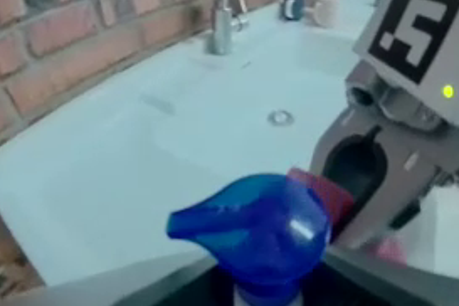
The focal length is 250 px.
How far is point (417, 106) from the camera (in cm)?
13.3
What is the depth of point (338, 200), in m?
0.166
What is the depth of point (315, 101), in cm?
48.3
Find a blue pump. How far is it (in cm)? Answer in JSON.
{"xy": [264, 229], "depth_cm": 7.4}
